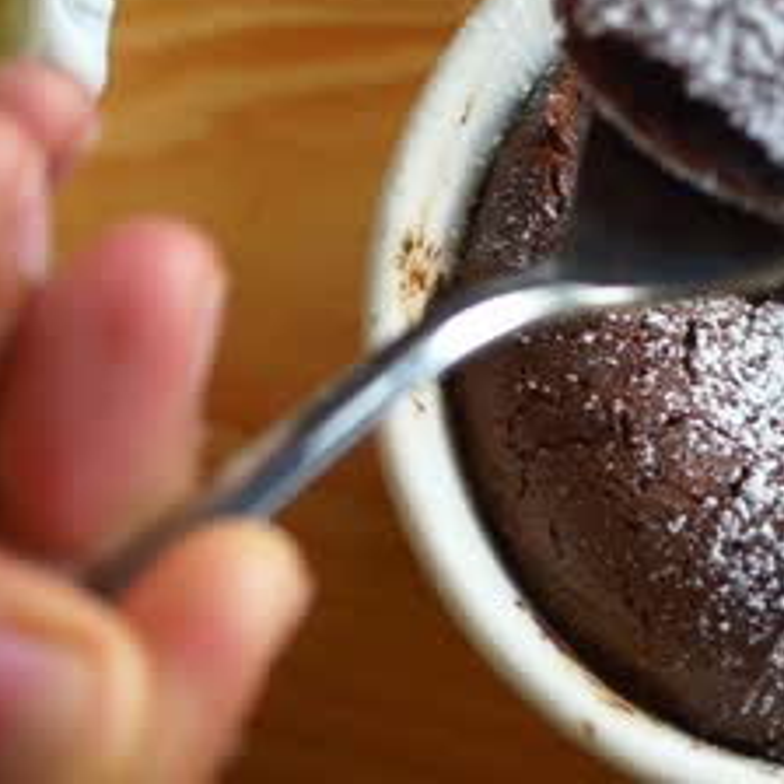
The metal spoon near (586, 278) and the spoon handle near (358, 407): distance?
3.1 cm
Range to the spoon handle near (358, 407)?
23.8 cm
